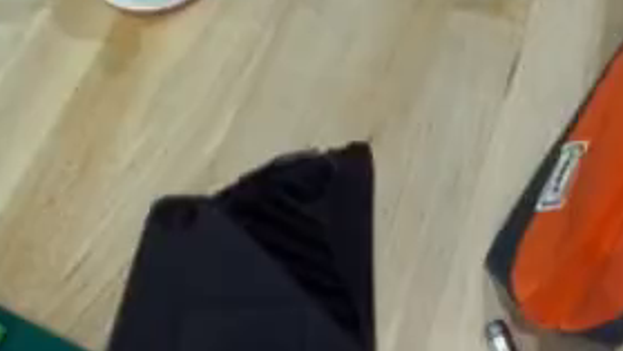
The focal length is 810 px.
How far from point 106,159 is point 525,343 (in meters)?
0.24

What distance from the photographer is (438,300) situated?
1.331 ft

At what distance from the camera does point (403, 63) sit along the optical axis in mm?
457

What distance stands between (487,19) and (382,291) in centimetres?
17.3

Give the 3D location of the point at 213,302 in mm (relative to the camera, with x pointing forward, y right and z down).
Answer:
(120, -14, 18)

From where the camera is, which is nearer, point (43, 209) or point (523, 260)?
point (523, 260)

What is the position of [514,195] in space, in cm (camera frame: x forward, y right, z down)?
(42.4, 10.7, 1.1)

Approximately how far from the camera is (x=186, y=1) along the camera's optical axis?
0.48 meters

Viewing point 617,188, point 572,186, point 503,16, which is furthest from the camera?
point 503,16

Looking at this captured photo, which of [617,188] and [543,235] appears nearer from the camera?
[617,188]

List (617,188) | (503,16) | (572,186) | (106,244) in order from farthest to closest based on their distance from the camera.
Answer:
(503,16), (106,244), (572,186), (617,188)

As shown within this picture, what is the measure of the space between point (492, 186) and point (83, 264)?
0.699 ft

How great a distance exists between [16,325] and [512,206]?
0.25 metres

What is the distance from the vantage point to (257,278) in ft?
0.41

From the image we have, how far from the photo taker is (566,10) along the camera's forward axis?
46.5 cm

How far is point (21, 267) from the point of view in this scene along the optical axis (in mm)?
426

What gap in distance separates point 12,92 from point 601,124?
0.32 m

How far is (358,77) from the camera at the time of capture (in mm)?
456

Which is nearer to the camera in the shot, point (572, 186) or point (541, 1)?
point (572, 186)

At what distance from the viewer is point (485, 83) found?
0.45 metres

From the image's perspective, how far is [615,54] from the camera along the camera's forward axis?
1.415 feet

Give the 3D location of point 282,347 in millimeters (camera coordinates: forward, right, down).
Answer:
(112, -4, 23)

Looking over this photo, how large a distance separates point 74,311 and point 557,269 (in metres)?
0.23
